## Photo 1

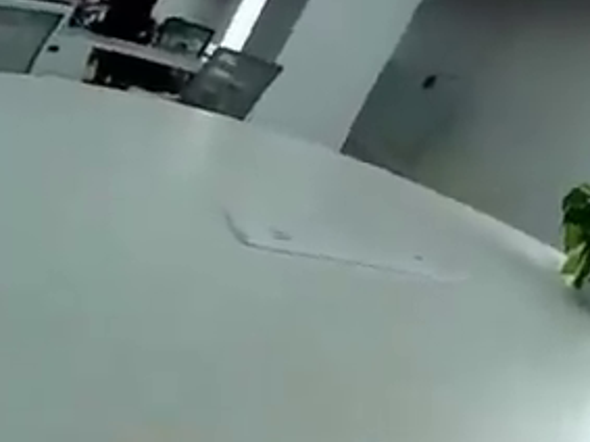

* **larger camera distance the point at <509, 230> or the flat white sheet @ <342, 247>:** The point at <509, 230>.
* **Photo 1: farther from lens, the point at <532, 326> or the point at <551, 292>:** The point at <551, 292>.
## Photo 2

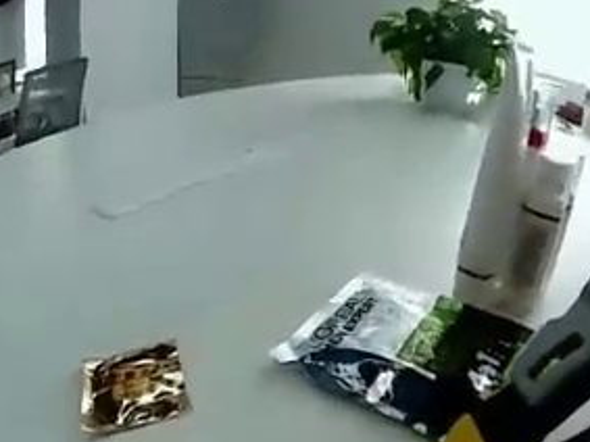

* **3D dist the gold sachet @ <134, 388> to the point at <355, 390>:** 127 millimetres.
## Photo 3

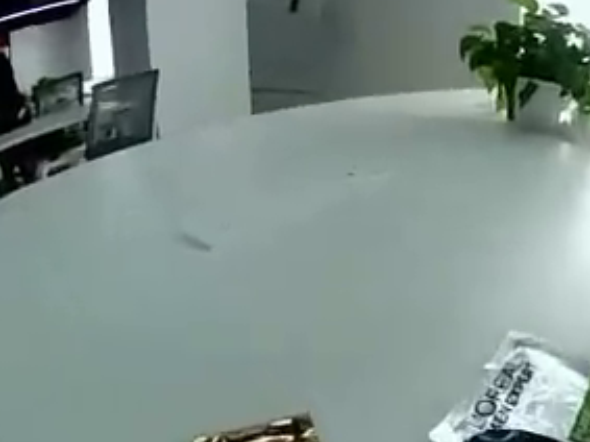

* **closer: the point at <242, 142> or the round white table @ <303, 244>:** The round white table @ <303, 244>.
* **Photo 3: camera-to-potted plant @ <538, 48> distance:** 836 millimetres.
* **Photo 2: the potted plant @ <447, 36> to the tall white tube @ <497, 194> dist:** 838 millimetres.
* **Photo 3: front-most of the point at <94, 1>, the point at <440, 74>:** The point at <440, 74>.
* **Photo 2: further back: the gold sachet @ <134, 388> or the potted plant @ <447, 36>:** The potted plant.
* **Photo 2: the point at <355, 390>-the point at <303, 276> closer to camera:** The point at <355, 390>.
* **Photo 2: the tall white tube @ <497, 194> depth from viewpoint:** 255 millimetres.
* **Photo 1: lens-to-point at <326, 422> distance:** 194 millimetres.
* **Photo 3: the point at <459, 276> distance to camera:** 332 millimetres.
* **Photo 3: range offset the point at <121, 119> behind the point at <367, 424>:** 1800 millimetres.
